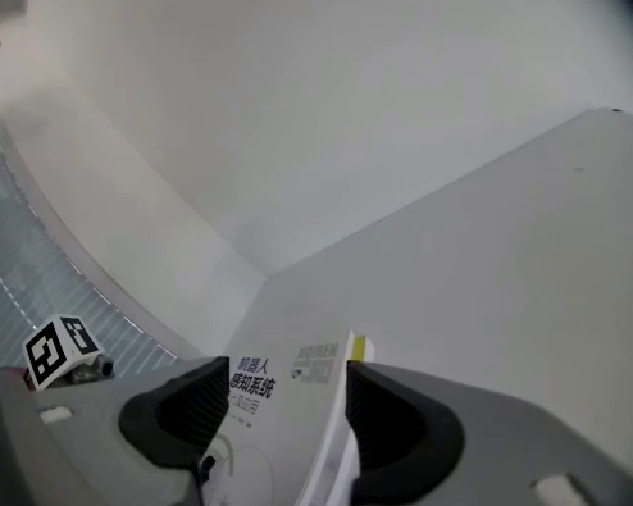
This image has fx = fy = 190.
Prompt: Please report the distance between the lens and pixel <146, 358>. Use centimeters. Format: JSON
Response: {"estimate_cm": 34.0}

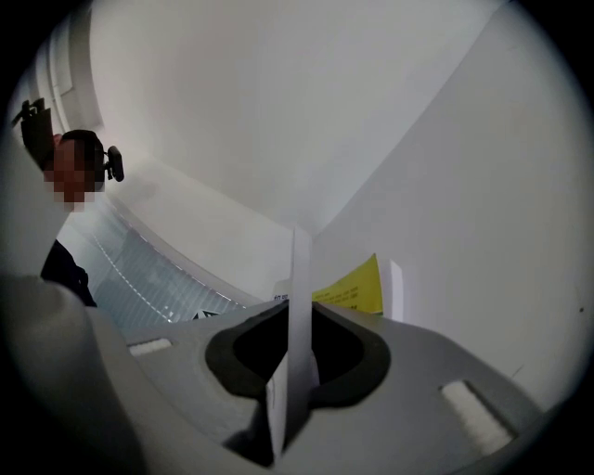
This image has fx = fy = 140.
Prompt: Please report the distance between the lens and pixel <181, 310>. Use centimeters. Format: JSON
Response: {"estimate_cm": 36.2}

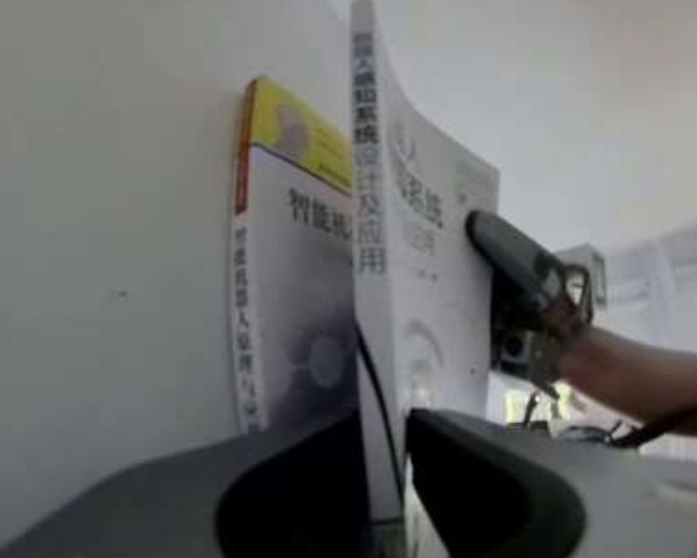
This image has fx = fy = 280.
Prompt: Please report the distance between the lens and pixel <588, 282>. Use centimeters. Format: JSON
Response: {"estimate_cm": 19.4}

